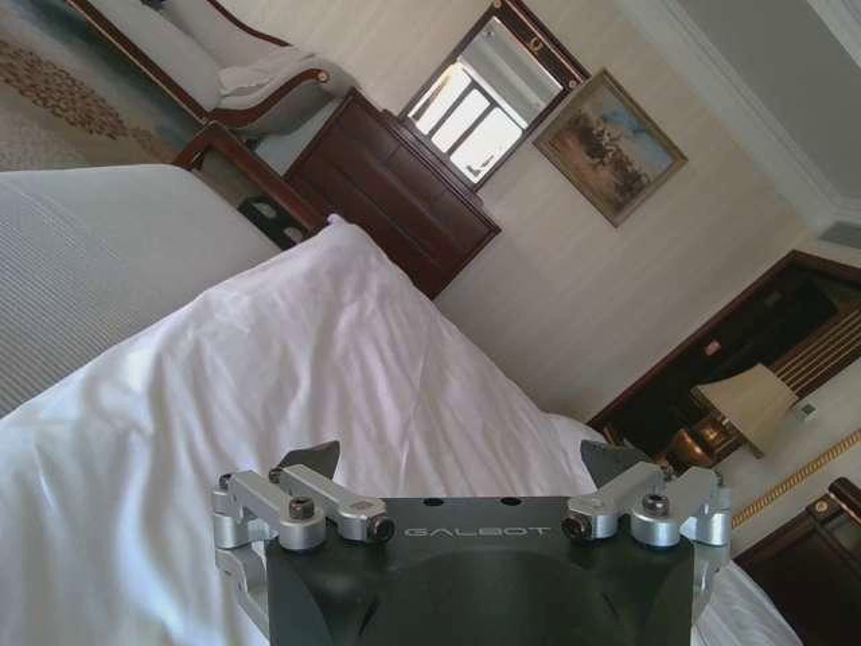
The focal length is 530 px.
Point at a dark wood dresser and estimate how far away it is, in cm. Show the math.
Location: (366, 171)
Opposite edges: (320, 132), (467, 261)
Size in the image = sqrt((467 - 320)^2 + (261 - 132)^2) = 196 px
Real size ≈ 112.7 cm
Depth = focal length * real size / size in the image = 530 * 112.7 / 196 = 304.8 cm
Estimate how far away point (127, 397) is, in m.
0.555
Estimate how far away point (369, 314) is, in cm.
124.5
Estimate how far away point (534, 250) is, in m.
3.633
